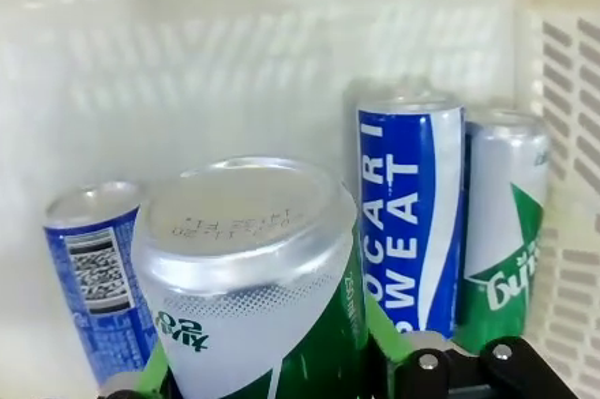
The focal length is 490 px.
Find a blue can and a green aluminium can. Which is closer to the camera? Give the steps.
Blue can: at (89, 222), depth ~ 20.5 cm
Green aluminium can: at (247, 262), depth ~ 9.1 cm
Comparison: 9.1 < 20.5
Closer: green aluminium can
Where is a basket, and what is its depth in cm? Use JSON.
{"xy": [156, 3], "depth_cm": 22.1}
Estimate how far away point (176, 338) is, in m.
0.102
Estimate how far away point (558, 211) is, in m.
0.227
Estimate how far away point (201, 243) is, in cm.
9.6
